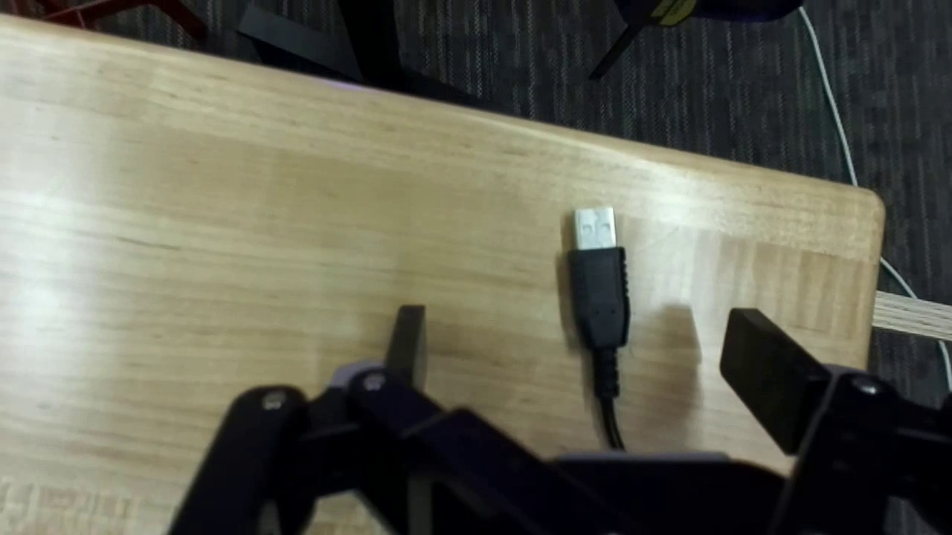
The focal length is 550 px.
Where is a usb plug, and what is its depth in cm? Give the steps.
Position in the image: (599, 293)
Edge pixels: (576, 332), (629, 326)
Span in the image = sqrt((629 - 576)^2 + (332 - 326)^2) = 53 px
True span ≈ 1.5 cm
Depth = focal length * true span / span in the image = 550 * 1.5 / 53 = 15.6 cm
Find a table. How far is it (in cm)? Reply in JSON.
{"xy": [245, 245], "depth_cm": 16.1}
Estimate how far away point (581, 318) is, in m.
0.16
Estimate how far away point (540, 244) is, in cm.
16.7
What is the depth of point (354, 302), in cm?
16.3
